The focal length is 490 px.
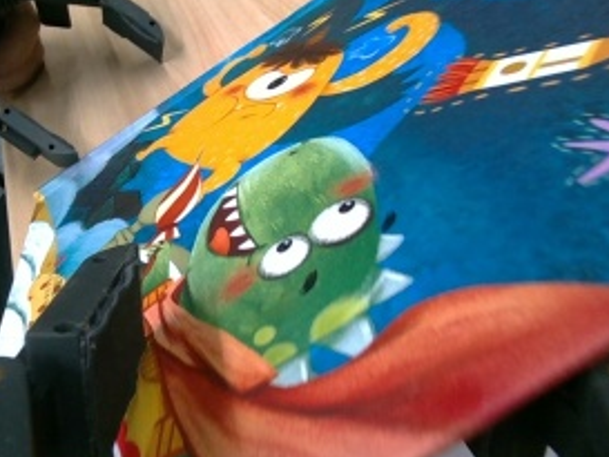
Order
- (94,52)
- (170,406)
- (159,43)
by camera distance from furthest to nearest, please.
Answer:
1. (94,52)
2. (159,43)
3. (170,406)

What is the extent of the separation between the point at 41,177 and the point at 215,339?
0.205 m

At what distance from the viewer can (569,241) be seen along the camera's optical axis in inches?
3.01

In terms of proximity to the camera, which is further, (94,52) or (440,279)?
(94,52)

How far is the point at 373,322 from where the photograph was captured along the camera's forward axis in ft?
0.264

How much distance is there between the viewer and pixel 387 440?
0.219ft

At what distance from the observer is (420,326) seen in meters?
0.077

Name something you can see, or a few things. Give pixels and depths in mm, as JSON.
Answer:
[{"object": "cover", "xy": [458, 177], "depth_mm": 94}]

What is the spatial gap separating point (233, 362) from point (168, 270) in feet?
0.159

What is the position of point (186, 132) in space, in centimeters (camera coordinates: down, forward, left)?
(-3.9, 19.5, 4.9)

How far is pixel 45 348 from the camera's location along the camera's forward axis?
0.213ft

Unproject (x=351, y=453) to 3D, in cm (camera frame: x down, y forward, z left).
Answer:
(3.1, 6.8, -0.6)

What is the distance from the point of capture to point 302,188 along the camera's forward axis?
0.119 m

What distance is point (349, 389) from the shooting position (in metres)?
0.074

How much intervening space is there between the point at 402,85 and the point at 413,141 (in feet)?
0.114

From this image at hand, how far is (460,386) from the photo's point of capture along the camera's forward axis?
0.223 feet

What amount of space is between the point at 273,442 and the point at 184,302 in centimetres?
4.5

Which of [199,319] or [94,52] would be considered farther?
[94,52]
